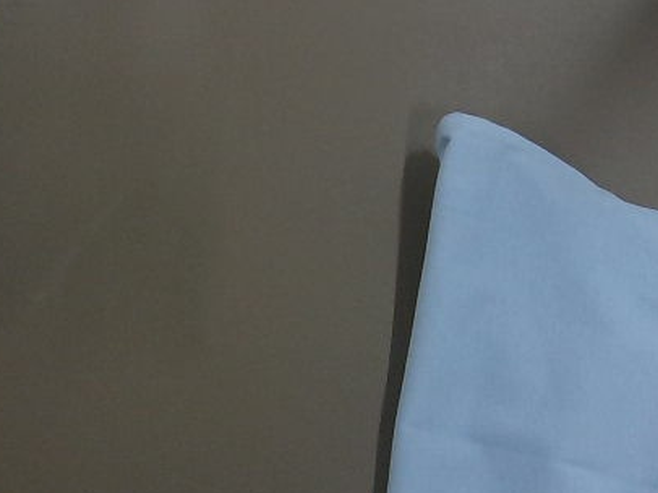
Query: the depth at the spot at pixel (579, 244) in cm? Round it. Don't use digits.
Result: Thirty-six centimetres
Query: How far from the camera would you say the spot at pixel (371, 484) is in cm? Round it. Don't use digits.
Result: Thirty centimetres
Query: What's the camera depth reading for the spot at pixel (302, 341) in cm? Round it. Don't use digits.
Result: Thirty-one centimetres
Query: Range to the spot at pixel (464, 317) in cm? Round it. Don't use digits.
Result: Thirty-three centimetres
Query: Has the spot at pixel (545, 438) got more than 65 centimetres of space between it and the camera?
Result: Nope
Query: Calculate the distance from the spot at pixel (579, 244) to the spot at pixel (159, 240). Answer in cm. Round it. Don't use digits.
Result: Nineteen centimetres
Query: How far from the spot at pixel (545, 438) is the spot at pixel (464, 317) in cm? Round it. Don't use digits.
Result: Six centimetres
